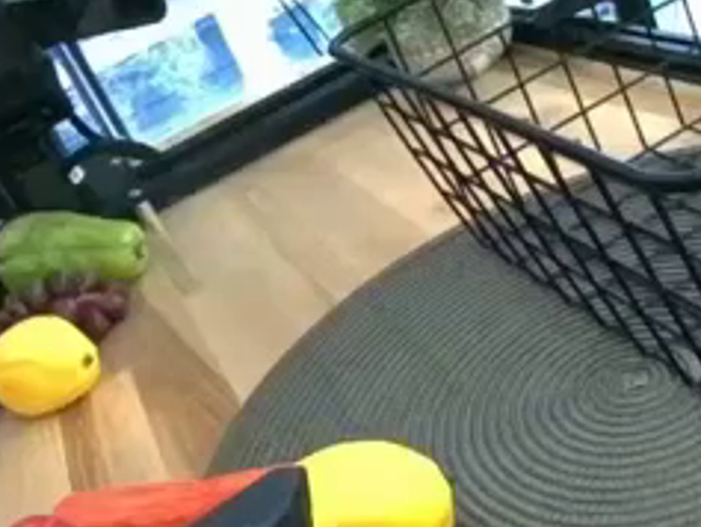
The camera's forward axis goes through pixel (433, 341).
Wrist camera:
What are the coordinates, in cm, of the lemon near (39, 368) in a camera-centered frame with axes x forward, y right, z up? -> (50.7, -21.7, -1.5)
